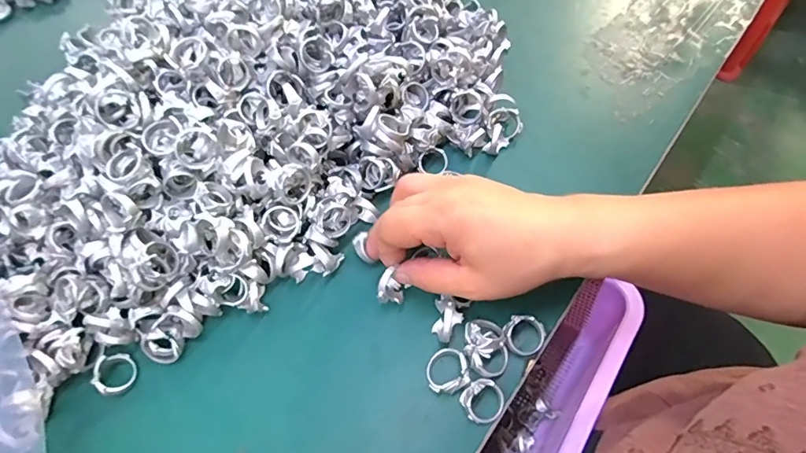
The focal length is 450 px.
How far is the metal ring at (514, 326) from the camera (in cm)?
28.0
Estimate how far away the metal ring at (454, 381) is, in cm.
27.3
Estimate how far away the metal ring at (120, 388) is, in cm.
28.5
